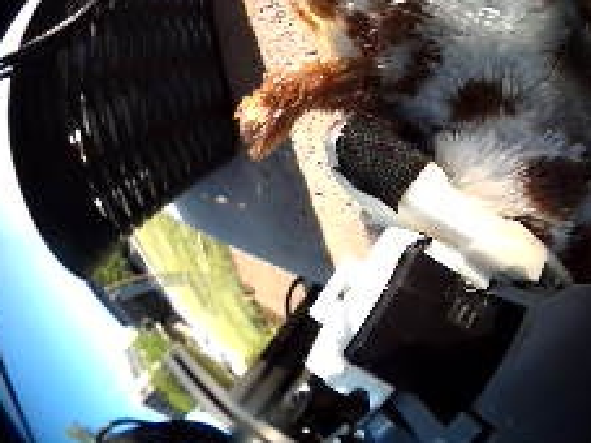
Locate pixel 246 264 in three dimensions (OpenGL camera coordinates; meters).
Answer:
(-0.421, -0.363, -1.643)

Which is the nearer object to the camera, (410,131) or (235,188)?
(410,131)

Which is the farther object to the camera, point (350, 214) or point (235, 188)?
point (235, 188)

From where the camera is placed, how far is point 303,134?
0.116 metres

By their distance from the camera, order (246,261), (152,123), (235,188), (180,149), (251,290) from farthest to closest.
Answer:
1. (251,290)
2. (246,261)
3. (235,188)
4. (180,149)
5. (152,123)

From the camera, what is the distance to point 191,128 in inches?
4.43

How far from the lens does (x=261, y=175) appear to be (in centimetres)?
15.8

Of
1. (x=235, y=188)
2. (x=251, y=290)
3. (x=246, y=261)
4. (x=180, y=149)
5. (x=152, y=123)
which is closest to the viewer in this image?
(x=152, y=123)

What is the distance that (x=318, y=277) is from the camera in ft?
0.655

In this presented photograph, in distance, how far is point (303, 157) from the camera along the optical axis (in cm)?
12.5

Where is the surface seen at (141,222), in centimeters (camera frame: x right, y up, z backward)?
(-9.8, -0.1, -10.8)

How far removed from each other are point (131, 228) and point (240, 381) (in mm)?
208

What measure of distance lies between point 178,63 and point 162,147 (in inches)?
2.13

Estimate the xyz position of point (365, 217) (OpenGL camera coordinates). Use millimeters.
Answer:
(46, 3, -124)

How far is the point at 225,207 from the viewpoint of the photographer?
224 millimetres

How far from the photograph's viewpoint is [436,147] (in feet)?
0.249

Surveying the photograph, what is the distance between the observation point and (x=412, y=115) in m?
0.091

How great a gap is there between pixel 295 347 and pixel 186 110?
0.265 meters

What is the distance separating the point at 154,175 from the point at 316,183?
0.332 feet

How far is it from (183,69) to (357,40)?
0.103 metres

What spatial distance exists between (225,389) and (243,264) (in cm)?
149.6

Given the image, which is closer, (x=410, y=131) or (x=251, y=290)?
(x=410, y=131)

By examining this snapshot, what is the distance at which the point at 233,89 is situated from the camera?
0.125 m
